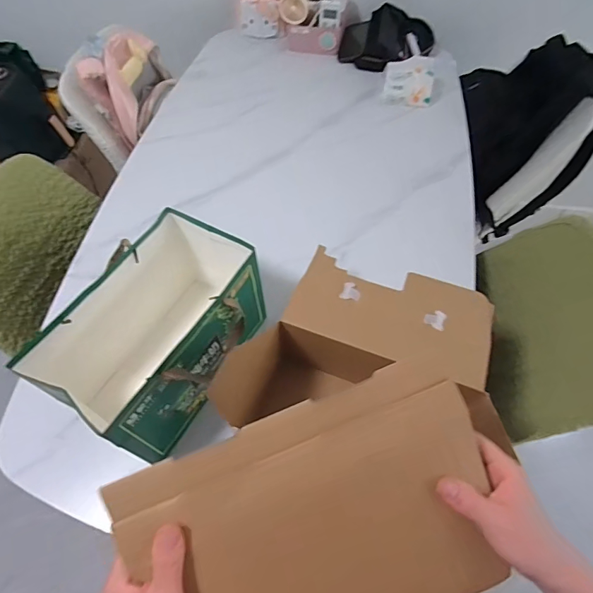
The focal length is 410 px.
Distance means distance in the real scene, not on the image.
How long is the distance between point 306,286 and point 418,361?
0.651 ft

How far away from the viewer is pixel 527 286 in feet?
2.660

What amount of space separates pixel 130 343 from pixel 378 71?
0.939 meters

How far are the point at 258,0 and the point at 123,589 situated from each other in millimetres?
1386

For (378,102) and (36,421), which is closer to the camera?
(36,421)

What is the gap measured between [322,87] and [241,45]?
0.278m

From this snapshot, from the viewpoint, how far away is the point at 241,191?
98.0 centimetres

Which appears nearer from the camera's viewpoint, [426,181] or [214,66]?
[426,181]

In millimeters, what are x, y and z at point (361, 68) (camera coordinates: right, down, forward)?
(181, -629, 1145)

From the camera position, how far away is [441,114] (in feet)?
3.398

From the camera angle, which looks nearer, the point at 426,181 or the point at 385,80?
the point at 426,181

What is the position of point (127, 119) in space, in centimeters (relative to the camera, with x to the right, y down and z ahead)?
(-42.4, -44.3, 103.7)

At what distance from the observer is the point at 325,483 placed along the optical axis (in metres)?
0.319

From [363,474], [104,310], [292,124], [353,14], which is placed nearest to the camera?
[363,474]

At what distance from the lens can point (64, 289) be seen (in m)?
0.786

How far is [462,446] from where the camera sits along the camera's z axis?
32.6cm

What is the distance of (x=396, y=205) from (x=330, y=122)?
284 mm

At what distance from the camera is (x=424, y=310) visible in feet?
2.001

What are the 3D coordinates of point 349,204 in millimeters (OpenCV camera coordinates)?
(122, -214, 964)

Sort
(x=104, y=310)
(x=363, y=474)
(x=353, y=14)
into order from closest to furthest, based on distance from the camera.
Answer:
(x=363, y=474), (x=104, y=310), (x=353, y=14)

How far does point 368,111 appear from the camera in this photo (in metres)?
1.044

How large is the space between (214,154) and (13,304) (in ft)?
1.804

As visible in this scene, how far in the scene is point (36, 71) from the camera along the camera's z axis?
5.241ft
